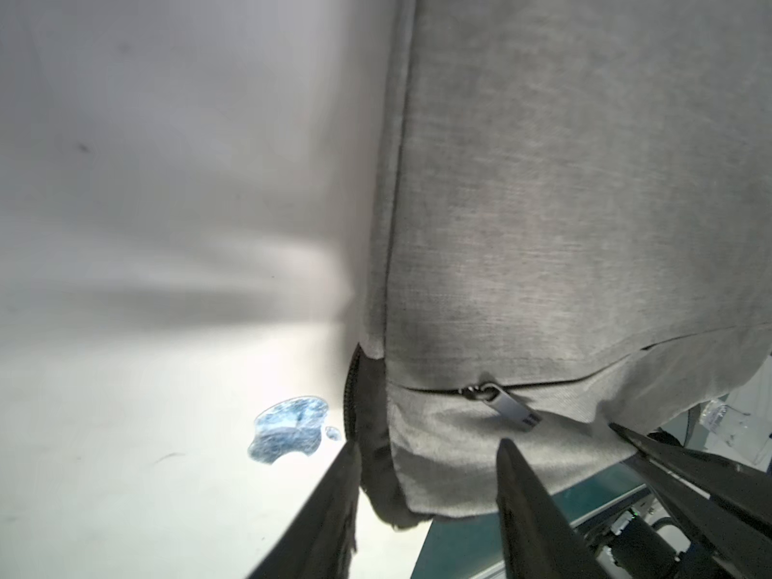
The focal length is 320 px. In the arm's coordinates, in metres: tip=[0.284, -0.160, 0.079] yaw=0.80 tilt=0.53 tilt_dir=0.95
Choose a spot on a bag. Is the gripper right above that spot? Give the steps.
Bag: at (627, 167)
Going straight down, the gripper lands at: (394, 411)
Error right in the image ~ 0.077 m
Error up in the image ~ 0.075 m
Image right, in the arm's axes = (cos(yaw), sin(yaw)) = (cos(0.80), sin(0.80)) = (0.697, 0.717)
Image up, in the arm's axes = (-sin(yaw), cos(yaw)) = (-0.717, 0.697)
Move = error right * image right + error up * image up = 0.077 * (0.697, 0.717) + 0.075 * (-0.717, 0.697) = (0.000, 0.107) m
Target = tip + move = (0.284, -0.160) + (0.000, 0.107) = (0.284, -0.053) m
Length of the move = sqrt(0.000**2 + 0.107**2) = 0.107 m
Lined up (within 0.02 m)? 0.107 >= 0.02, so no
